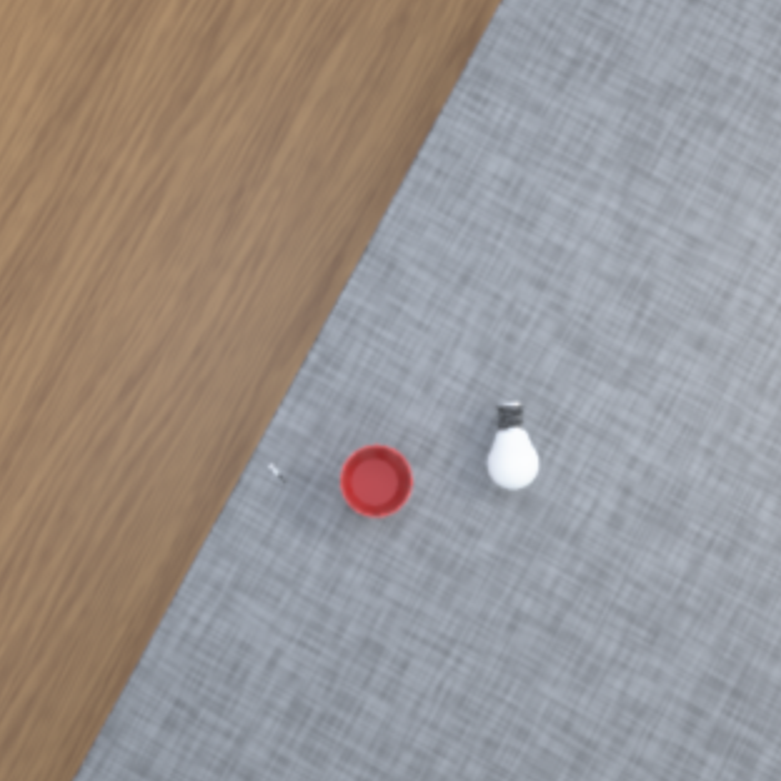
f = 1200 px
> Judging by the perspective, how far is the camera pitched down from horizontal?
83 deg
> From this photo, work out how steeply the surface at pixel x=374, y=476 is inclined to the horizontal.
1 deg
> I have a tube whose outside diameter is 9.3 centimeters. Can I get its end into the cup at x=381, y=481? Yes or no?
no
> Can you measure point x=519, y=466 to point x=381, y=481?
12.7 centimeters
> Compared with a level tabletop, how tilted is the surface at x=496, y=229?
0 deg
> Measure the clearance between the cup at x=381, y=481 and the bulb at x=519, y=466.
7.2 centimeters
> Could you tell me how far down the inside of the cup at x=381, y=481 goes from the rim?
4.2 centimeters
